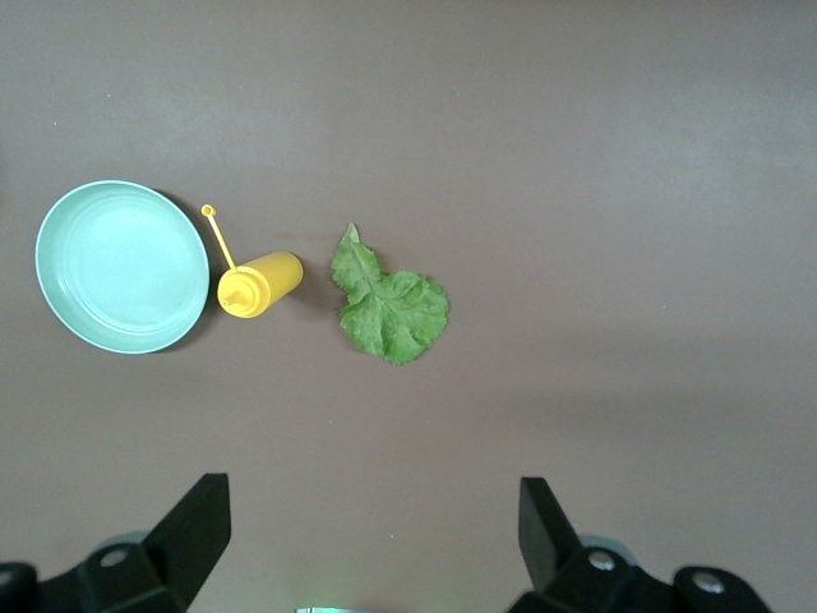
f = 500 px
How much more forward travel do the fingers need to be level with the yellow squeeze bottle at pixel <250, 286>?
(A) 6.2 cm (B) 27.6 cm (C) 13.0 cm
B
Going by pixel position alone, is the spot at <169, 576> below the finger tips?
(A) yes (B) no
A
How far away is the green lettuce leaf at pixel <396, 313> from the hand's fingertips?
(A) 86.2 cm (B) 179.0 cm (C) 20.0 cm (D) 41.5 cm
D
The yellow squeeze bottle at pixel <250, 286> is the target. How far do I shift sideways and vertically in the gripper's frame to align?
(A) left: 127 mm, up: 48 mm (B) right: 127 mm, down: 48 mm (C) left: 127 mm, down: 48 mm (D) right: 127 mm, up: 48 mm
A
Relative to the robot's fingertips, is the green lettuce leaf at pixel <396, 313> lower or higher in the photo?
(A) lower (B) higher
B
